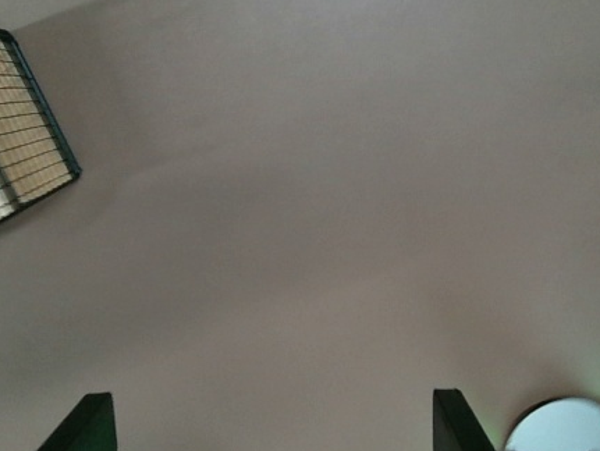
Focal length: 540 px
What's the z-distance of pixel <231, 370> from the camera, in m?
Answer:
approximately 0.65 metres
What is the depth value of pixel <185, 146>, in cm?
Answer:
approximately 57 centimetres
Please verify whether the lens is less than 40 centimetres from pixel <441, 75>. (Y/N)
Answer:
N
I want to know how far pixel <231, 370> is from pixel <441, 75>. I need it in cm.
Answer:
approximately 41 centimetres
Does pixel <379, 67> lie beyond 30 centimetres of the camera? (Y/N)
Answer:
Y
